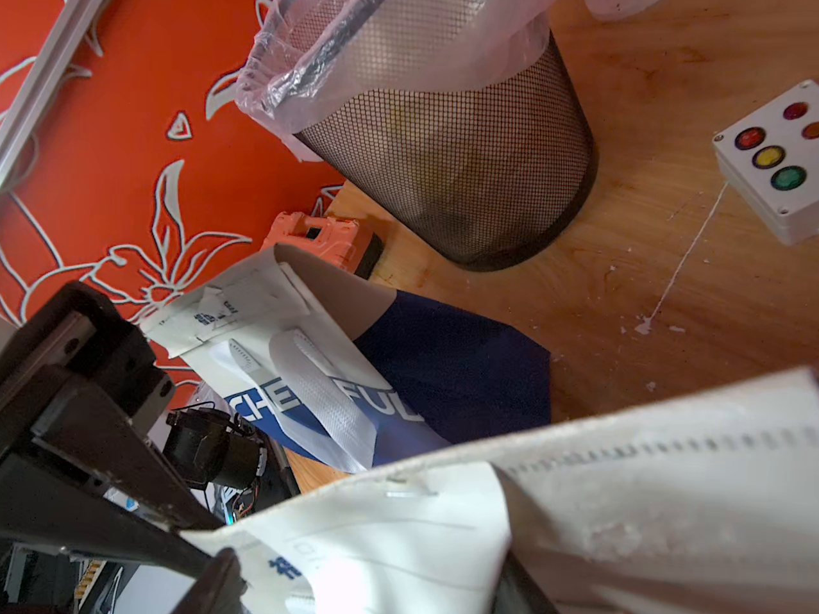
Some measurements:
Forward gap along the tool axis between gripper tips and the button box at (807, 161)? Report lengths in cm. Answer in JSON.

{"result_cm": 21.8}

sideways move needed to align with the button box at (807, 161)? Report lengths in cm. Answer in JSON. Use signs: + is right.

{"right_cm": 27.2}

